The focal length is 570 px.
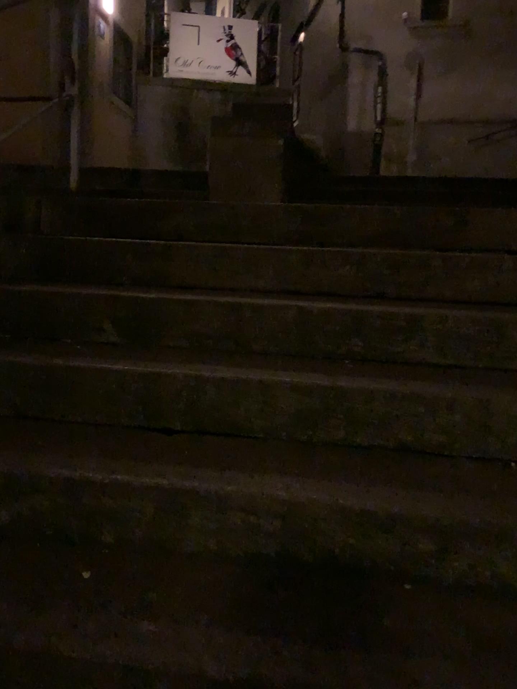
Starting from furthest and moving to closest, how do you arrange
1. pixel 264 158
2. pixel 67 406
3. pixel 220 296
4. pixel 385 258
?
pixel 264 158 → pixel 385 258 → pixel 220 296 → pixel 67 406

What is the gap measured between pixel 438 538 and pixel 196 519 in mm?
500

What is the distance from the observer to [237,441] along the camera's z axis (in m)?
1.48

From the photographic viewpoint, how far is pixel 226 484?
1.22m

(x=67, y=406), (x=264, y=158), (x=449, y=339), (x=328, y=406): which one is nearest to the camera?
(x=328, y=406)

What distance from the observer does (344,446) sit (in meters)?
1.45

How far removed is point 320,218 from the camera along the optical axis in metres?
2.35

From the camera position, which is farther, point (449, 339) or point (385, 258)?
point (385, 258)

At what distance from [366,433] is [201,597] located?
0.58 m

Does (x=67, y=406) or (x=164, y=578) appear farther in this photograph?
(x=67, y=406)

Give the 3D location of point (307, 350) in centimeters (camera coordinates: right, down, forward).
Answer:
(15, 4, 176)

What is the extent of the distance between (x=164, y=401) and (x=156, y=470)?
0.28 m

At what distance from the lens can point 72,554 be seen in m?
1.21

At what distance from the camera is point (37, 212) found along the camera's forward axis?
254 centimetres

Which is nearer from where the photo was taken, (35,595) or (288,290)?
(35,595)

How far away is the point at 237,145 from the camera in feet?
12.5

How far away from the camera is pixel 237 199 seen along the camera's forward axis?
3826 millimetres

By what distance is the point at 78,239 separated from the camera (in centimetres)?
232

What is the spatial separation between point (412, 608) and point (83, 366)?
1.01 m

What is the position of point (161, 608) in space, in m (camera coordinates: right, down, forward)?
(-0.18, 0.50, 1.06)

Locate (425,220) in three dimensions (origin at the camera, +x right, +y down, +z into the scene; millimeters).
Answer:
(672, -465, 2287)

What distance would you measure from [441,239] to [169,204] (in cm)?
117

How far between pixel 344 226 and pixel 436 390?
3.34 ft
